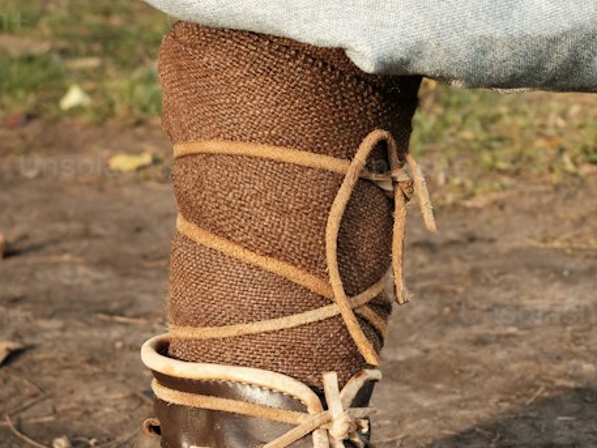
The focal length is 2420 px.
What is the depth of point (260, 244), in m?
1.062
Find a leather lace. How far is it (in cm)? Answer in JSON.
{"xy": [342, 306], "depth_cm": 107.4}
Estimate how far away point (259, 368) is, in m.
1.063
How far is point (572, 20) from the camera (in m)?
1.018
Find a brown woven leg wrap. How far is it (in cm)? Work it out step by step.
Position in the image: (274, 192)
Endpoints: (271, 35), (274, 368)
Apparent span = √((274 - 271)² + (368 - 35)²) = 333 px
Real span ≈ 14.6 cm
Distance = focal length · real span / apparent span = 2420 · 14.6 / 333 = 106.1 cm
